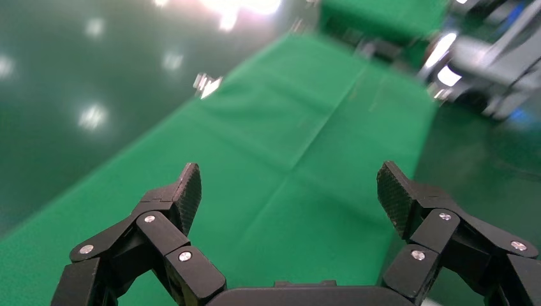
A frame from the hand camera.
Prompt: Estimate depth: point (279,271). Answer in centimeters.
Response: 51.1

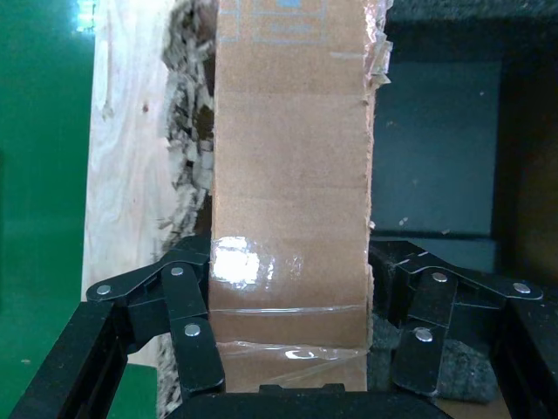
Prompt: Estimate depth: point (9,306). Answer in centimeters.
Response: 42.9

